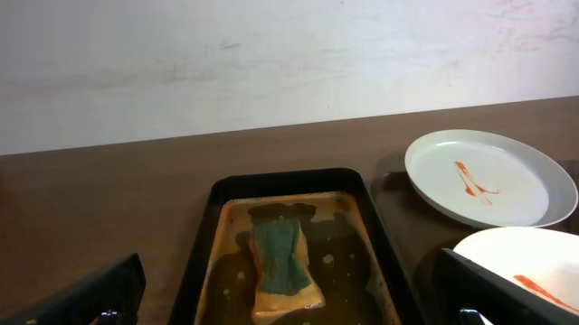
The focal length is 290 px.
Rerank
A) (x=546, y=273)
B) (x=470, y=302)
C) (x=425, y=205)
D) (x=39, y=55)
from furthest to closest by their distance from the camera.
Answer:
(x=39, y=55), (x=425, y=205), (x=546, y=273), (x=470, y=302)

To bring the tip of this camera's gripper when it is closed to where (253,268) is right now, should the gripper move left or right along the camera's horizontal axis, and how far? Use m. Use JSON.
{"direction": "left", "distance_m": 0.036}

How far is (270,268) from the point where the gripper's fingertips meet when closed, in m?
0.189

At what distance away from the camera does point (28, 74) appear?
1.793 feet

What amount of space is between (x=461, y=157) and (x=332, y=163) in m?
0.190

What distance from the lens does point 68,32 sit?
1.708 ft

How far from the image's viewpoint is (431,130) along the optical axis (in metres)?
0.566

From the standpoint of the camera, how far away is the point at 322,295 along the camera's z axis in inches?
10.45

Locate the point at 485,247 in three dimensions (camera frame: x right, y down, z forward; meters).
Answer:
(0.191, 0.083, 0.285)

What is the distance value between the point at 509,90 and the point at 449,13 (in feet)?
0.786

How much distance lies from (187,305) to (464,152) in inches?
16.36

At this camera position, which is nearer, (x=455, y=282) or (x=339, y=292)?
(x=455, y=282)

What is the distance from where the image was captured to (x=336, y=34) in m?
0.560

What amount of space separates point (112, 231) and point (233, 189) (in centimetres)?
16.5

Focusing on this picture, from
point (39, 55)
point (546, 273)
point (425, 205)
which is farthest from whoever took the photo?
point (39, 55)

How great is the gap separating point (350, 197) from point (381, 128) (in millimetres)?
253

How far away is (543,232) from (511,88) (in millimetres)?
489

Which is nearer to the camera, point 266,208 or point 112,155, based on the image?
point 266,208

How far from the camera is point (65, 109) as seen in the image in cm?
58.2

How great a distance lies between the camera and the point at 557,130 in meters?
0.529

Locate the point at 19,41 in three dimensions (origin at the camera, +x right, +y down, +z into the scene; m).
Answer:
(-0.484, -0.217, 0.521)

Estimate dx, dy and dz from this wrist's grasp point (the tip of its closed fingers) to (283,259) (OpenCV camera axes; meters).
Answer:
(-0.005, 0.058, 0.182)

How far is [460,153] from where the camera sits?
0.430m

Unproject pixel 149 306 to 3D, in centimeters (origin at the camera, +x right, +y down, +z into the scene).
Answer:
(-13.3, 13.7, 27.7)

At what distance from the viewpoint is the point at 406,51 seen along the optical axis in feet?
1.927

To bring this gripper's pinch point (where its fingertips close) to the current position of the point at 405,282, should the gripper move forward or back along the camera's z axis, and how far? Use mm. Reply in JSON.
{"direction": "forward", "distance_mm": 149}
